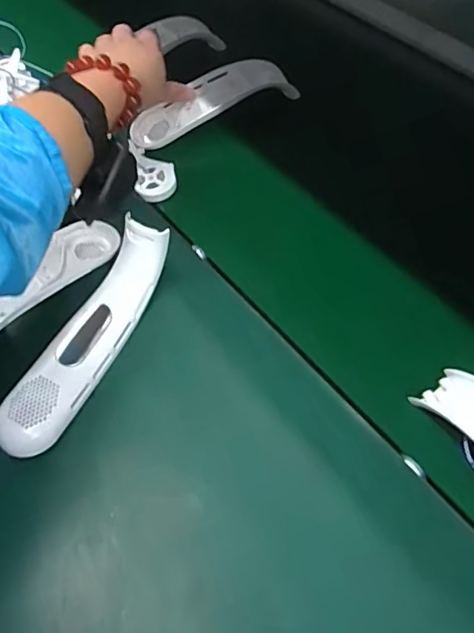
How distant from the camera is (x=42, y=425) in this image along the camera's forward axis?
1.372 ft

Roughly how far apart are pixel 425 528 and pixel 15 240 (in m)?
0.324

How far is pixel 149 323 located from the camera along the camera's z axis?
48.2cm

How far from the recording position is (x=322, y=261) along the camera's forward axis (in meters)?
0.556

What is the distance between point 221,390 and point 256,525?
0.327ft

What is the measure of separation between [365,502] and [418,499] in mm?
35

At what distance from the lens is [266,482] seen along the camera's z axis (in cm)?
44.1

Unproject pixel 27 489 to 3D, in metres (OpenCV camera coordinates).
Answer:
(-0.157, 0.124, 0.430)

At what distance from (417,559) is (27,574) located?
255 millimetres

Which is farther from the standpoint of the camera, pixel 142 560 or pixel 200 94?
pixel 200 94

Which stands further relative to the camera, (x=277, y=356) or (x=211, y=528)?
(x=277, y=356)

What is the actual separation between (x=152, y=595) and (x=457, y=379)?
0.268 meters

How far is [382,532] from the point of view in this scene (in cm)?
41.4

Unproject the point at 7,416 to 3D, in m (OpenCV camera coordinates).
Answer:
(-0.170, 0.071, 0.415)

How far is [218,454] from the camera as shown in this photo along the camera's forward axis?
0.452 meters

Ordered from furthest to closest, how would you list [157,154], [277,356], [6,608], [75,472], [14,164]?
[157,154], [277,356], [75,472], [6,608], [14,164]

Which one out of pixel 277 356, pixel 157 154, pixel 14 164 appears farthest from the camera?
pixel 157 154

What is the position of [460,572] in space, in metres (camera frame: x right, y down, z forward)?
(0.133, 0.150, 0.390)

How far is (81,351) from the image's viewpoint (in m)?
0.452

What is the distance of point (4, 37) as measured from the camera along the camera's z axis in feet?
1.869

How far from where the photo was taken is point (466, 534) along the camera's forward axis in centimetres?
40.5

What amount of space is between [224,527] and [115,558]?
7.7cm

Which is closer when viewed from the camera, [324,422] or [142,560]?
[142,560]
